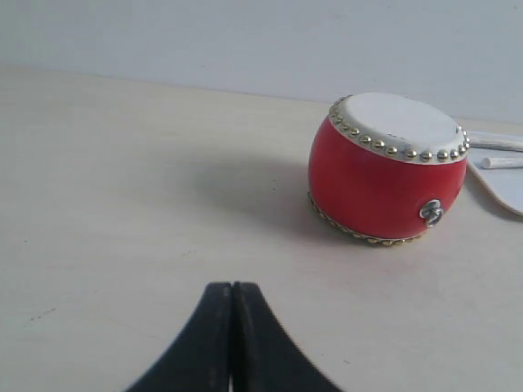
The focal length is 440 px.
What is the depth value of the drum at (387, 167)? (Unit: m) 0.35
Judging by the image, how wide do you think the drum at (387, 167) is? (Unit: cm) 13
